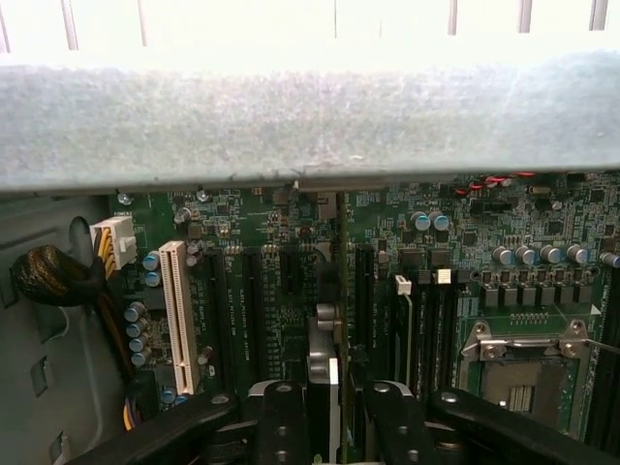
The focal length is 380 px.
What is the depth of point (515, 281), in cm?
21.2
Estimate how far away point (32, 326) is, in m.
0.155
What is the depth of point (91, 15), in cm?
19.9
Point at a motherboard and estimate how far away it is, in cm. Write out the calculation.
Location: (468, 283)
Edge pixels: (127, 329), (606, 310)
Apparent size = √((606 − 127)² + (329 − 310)²) = 479 px
Physical size ≈ 27.2 cm
Depth = focal length × physical size ÷ apparent size = 380 × 27.2 ÷ 479 = 21.6 cm
